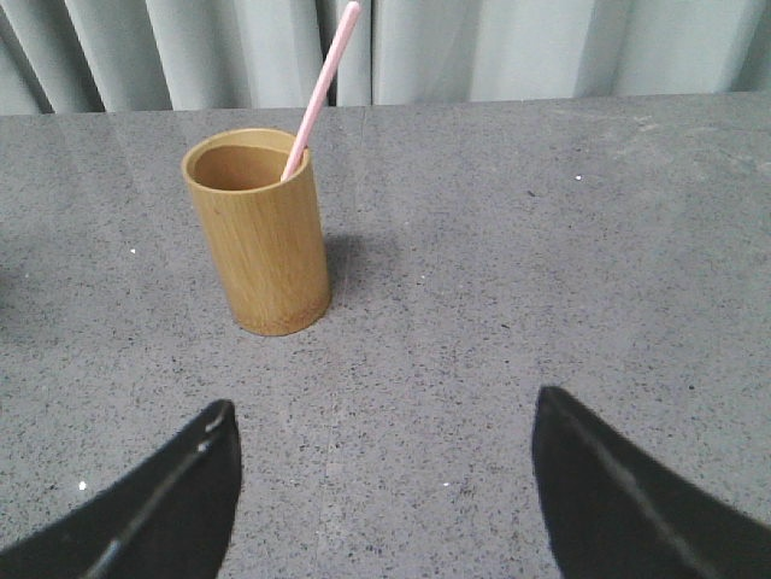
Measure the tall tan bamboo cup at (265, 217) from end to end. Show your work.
Real size ≈ 14.7 cm
Endpoints: (235, 131), (304, 328)
Size in pixels = √((304 − 235)² + (328 − 131)²) = 209 px
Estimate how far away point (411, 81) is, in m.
0.701
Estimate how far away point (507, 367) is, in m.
0.411
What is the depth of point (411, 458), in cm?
36.2
